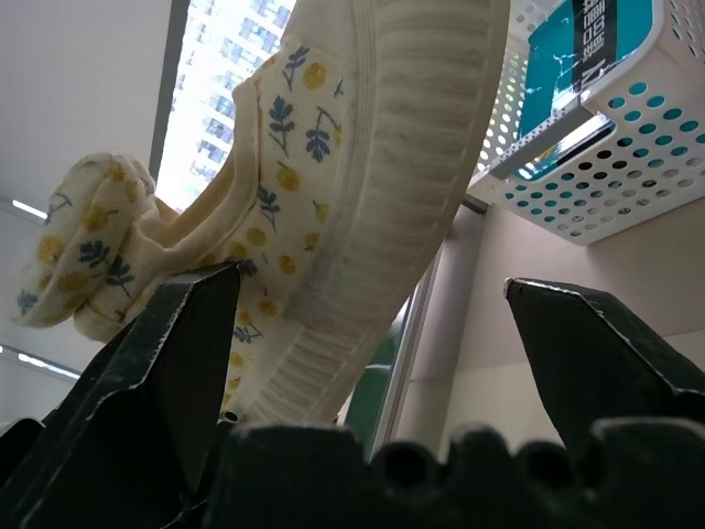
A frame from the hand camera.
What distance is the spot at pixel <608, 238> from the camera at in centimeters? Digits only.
36.3

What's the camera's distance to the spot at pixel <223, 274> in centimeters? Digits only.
8.8

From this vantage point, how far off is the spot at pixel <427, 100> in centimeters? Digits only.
8.0

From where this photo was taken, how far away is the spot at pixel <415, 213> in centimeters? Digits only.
9.1

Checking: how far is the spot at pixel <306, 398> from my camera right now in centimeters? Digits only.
11.8

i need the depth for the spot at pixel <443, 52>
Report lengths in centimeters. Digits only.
7.9

